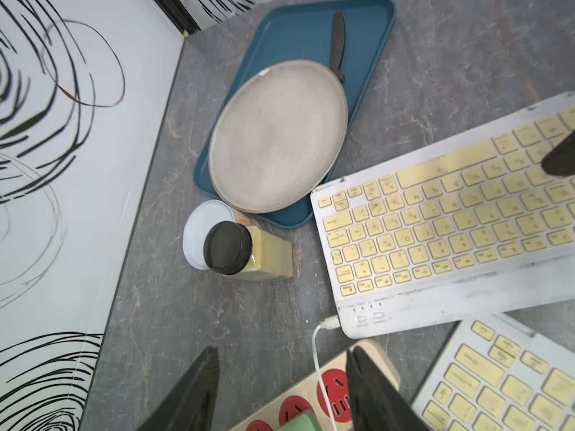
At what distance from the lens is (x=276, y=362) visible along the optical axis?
0.864ft

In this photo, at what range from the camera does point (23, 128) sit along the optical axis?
1.104 ft

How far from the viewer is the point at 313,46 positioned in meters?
0.352

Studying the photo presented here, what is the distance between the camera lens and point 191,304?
33.3cm

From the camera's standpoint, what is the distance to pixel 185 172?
1.346 ft

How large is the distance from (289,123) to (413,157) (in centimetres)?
16.0

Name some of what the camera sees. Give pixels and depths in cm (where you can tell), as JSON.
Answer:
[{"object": "spice jar", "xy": [241, 250], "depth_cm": 19.6}, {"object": "beige power strip", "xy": [386, 359], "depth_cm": 21.0}, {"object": "can", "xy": [199, 231]}, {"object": "white cable", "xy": [314, 352]}]

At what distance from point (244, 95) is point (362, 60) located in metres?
0.169

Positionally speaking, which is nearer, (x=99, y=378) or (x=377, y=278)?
(x=377, y=278)

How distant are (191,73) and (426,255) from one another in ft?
1.653

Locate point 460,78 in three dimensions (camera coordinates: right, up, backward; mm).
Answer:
(182, 135, -257)

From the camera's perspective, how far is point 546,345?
0.178 meters

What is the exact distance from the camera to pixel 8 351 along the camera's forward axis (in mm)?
329

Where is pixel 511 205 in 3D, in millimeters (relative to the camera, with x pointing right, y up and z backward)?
(191, 8, -207)

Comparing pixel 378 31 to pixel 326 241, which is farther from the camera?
pixel 378 31

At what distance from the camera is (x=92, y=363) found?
0.412m

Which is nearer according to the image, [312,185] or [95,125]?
[312,185]

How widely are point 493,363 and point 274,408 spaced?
0.188m
